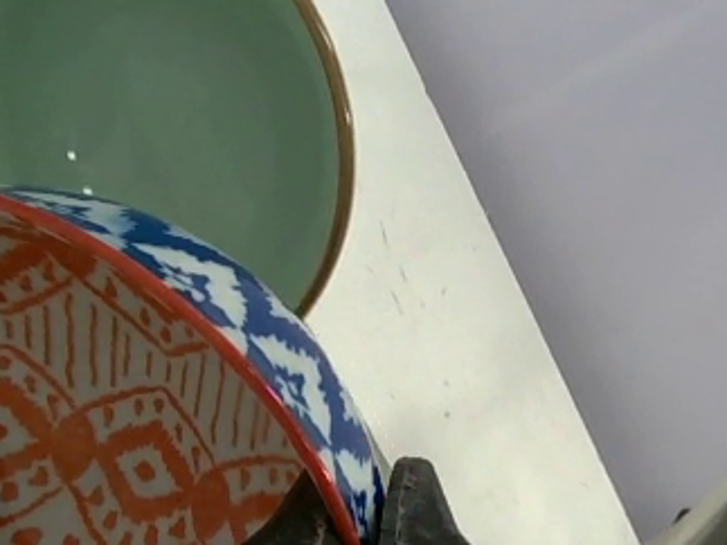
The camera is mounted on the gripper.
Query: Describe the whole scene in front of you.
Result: A bowl with a red and white pattern inside and a blue and white pattern outside is close to the camera, next to the dark tip of a gripper. Behind it is a green dish with a brown rim, resting on a white surface with a few dark marks. Beyond the edge of that surface is a plain, pale greyish-purple area.
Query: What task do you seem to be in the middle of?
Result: Handling a patterned bowl
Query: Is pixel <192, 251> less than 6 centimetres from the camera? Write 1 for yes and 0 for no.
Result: 0
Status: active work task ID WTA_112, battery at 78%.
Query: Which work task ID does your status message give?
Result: WTA_112
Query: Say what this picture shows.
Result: It shows a colourful patterned bowl at the gripper, overlapping a green dish with a brown rim on a scuffed white surface.
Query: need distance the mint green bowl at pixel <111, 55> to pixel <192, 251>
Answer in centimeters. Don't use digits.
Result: thirteen centimetres
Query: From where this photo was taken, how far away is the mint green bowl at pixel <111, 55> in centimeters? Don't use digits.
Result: twenty-four centimetres
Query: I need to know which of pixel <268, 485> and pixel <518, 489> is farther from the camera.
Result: pixel <518, 489>
